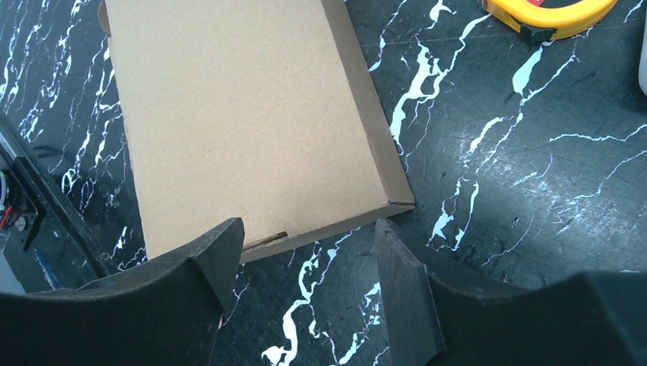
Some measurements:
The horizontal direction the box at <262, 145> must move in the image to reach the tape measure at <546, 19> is right.
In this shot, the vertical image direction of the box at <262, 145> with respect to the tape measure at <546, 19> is down.
